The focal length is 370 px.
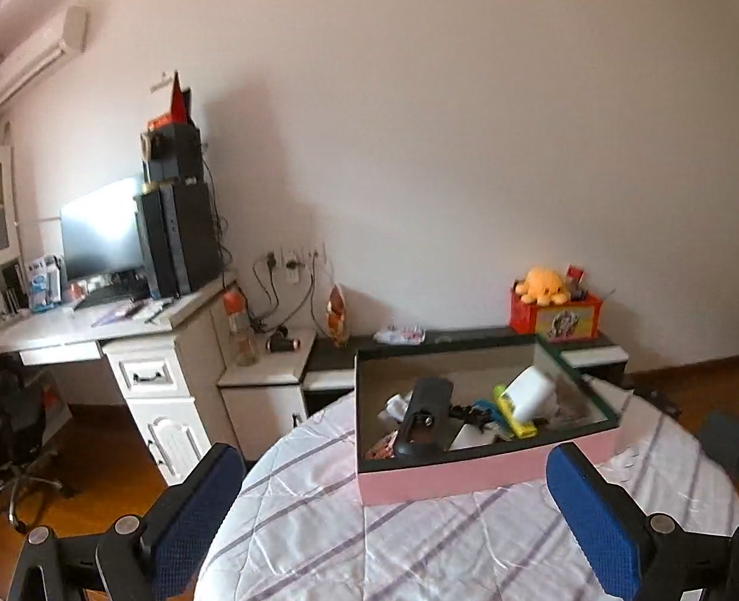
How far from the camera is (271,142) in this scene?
50.45 inches

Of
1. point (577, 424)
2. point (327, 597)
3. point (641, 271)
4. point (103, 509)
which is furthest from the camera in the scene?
point (641, 271)

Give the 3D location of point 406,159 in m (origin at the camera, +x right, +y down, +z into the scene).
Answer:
(0.130, -0.524, 1.296)

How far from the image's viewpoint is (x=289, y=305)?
4.759 ft

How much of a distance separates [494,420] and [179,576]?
0.378 metres

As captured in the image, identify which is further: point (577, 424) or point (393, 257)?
point (393, 257)

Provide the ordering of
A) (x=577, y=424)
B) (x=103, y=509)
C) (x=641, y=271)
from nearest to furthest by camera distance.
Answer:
1. (x=577, y=424)
2. (x=103, y=509)
3. (x=641, y=271)

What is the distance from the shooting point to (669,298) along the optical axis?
1404 millimetres

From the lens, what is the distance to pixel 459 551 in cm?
25.2

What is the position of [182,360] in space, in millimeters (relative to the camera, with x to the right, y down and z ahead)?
(-544, 162, 961)

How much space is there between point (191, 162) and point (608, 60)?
5.778ft

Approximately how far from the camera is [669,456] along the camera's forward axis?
290 mm

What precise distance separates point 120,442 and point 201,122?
1.551 metres

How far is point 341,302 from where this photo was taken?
4.553 feet

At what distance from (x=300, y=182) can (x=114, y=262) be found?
0.834 metres

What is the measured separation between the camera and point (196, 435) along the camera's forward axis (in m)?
1.032

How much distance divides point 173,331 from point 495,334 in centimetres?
115.0

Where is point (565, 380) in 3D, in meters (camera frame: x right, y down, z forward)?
(0.259, 0.102, 0.430)

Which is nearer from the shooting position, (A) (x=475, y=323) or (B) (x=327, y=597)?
(B) (x=327, y=597)

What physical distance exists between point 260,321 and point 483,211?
0.985 meters

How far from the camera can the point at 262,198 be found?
134.3 cm

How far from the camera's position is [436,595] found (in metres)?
0.213

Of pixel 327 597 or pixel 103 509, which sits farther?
pixel 103 509
